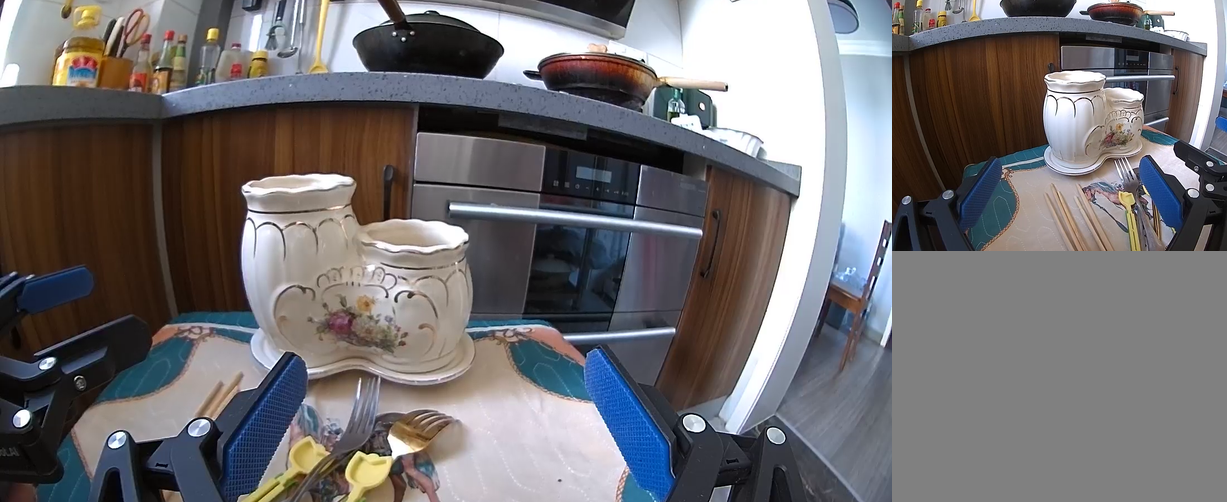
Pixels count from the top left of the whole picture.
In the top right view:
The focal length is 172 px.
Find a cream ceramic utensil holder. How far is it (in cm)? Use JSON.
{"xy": [1087, 120], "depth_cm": 21.5}
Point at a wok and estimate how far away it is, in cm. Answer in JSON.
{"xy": [1037, 3], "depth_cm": 58.1}
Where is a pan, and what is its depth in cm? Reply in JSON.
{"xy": [1115, 12], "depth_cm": 75.1}
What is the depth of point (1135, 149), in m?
0.29
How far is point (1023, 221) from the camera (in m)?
0.17
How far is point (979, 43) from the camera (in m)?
0.39
